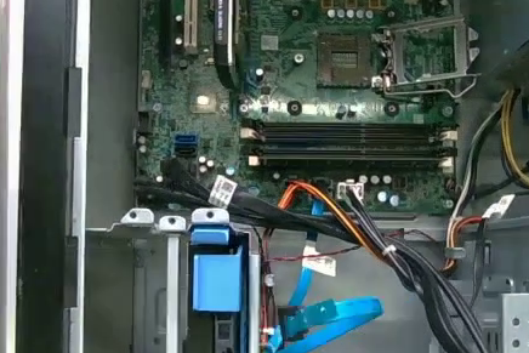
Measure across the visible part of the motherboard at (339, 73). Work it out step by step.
Physical size: about 24.5 cm
Edges: (141, 67), (471, 78)
Size in pixels = sqrt((471 - 141)^2 + (78 - 67)^2) = 330 px
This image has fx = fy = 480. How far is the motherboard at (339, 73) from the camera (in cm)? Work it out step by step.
Depth = focal length * physical size / size in pixels = 480 * 24.5 / 330 = 35.6 cm
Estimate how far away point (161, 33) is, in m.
0.365
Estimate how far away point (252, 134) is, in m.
0.359
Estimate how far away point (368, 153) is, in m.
0.350
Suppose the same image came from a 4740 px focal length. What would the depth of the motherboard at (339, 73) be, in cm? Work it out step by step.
Depth = focal length * physical size / size in pixels = 4740 * 24.5 / 330 = 351.9 cm
